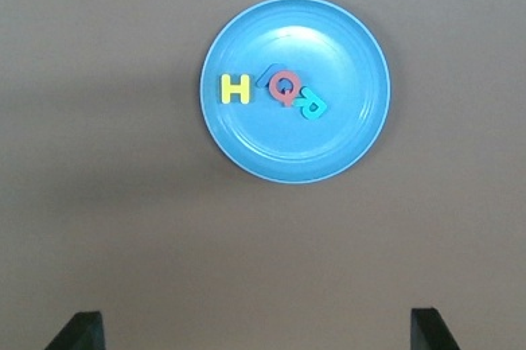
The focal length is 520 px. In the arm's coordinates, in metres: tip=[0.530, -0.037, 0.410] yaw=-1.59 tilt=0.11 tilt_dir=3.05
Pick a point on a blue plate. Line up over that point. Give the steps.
Blue plate: pixel (295, 77)
Spot straight below the gripper: (282, 99)
Offset right in the picture: about 0.014 m
Offset up in the picture: about 0.023 m
Picture right, in the arm's axes = (cos(yaw), sin(yaw)) = (cos(-1.59), sin(-1.59)) = (-0.019, -1.000)
Picture up, in the arm's axes = (-sin(yaw), cos(yaw)) = (1.000, -0.019)
Move = offset right * picture right + offset up * picture up = 0.014 * (-0.019, -1.000) + 0.023 * (1.000, -0.019) = (0.023, -0.014) m
Target = tip + move = (0.530, -0.037) + (0.023, -0.014) = (0.553, -0.051) m
Distance to move = sqrt(0.023^2 + (-0.014)^2) = 0.027 m
Already lined up (within 0.02 m)? 0.027 >= 0.02, so no
